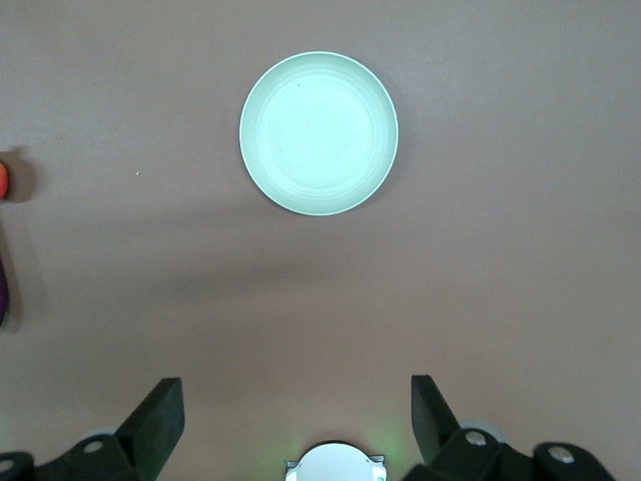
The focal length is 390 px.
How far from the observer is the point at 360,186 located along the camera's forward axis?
0.568 m

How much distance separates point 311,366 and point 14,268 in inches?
20.52

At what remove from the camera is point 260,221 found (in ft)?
1.977

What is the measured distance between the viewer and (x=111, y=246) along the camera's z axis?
621 mm

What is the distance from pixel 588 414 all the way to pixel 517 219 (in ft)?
1.249

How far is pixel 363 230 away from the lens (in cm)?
60.0

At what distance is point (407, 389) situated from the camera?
66.8cm

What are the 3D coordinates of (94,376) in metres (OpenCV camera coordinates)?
(-0.406, 0.238, 0.682)

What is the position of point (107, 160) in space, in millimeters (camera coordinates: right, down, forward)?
(-329, -124, 588)

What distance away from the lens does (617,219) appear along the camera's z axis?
58.1 cm

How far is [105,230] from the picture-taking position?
2.019ft

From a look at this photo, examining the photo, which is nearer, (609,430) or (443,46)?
(443,46)

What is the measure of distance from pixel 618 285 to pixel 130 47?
2.689 feet

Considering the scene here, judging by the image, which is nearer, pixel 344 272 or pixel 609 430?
pixel 344 272

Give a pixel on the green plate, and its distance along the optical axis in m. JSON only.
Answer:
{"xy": [318, 133], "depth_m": 0.564}

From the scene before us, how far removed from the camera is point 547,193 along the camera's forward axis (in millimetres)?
576

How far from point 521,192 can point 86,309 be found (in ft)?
2.379

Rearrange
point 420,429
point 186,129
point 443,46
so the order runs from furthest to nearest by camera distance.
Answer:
point 186,129
point 443,46
point 420,429
